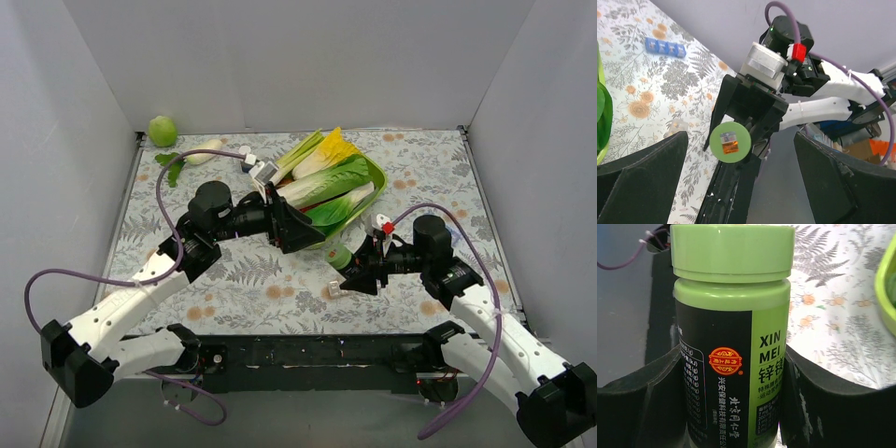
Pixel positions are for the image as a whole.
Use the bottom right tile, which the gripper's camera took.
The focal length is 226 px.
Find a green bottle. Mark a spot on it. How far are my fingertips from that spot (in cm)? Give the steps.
Where the fingertips would meet: at (734, 342), depth ≈ 14.9 cm
Green bottle: at (730, 362), depth ≈ 8.4 cm
Forward = object depth - fingertip depth = 8.4 - 14.9 = -6.5 cm
Right of the fingertips ≈ -0.1 cm
Down from the fingertips ≈ -0.1 cm
Straight-line distance = √(forward² + right² + down²) = √((-6.5)² + (-0.1)² + (-0.1)²) = 6.5 cm
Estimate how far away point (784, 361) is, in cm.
10.6
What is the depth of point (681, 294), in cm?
8.4
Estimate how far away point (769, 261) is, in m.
0.075
